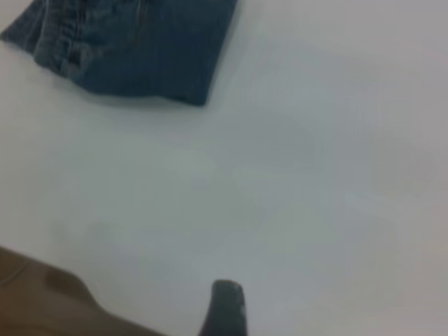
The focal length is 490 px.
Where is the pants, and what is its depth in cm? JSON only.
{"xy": [143, 42], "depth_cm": 56.9}
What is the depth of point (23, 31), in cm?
63.8
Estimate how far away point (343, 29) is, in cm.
58.5
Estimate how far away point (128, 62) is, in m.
0.564
